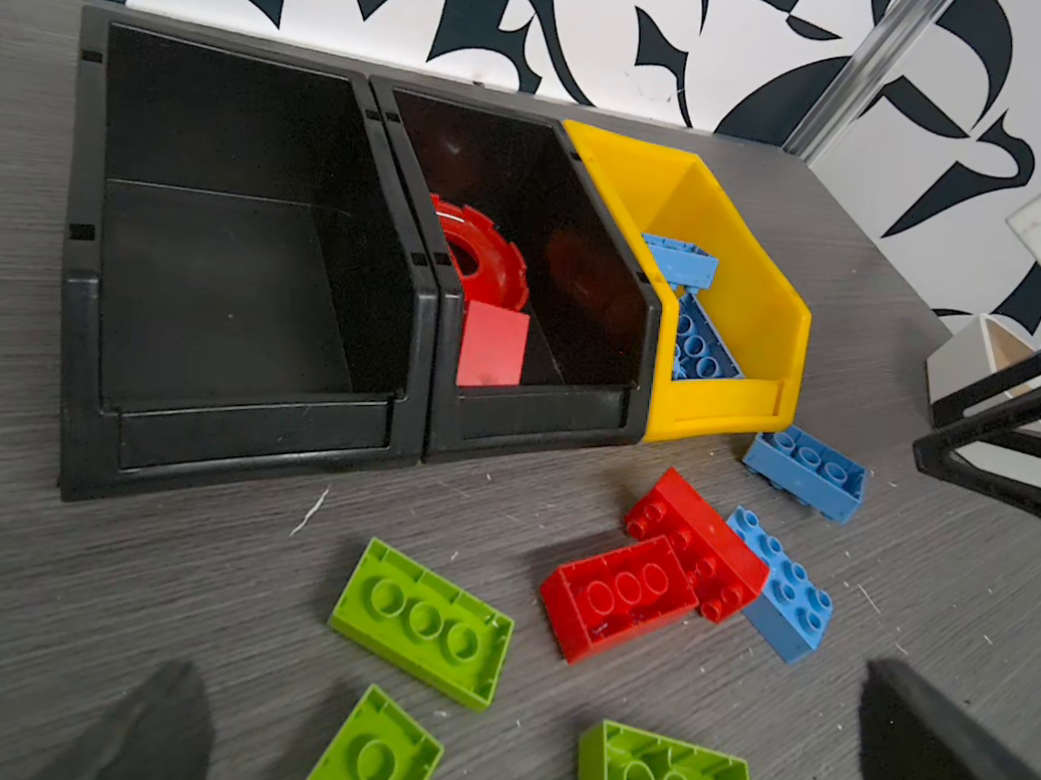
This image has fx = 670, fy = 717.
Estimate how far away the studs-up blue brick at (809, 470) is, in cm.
36.8
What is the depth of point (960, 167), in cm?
75.0
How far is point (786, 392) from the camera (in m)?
0.403
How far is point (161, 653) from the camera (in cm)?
21.9
